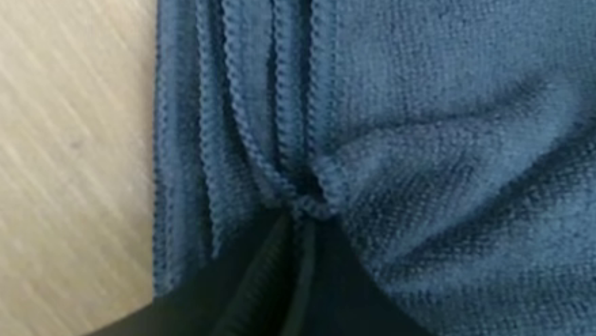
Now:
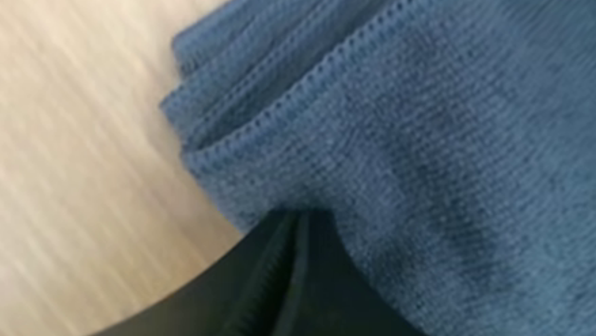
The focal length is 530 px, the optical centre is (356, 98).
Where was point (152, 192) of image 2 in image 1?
[116, 15]
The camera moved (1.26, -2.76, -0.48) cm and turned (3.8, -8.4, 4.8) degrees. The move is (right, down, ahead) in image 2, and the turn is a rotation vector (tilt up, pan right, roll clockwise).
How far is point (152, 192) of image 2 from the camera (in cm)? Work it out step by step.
Same point in image 1: (116, 15)
Lens distortion: small
Corrected for the turn = (116, 15) rotated by (-3.8, 8.4, -4.8) degrees = (201, 70)
Disparity in y = 70 − 192 = -122 px
Pixels from centre = 70 − 98 = -28 px
Depth = (focal length × move down − pixels from centre × move ahead) ÷ disparity = (530 × (-2.76) − (-28) × (-0.48)) ÷ (-122) = (-1462.8 − 13.44) ÷ (-122) = -1476.24 ÷ (-122) = 12.1 cm
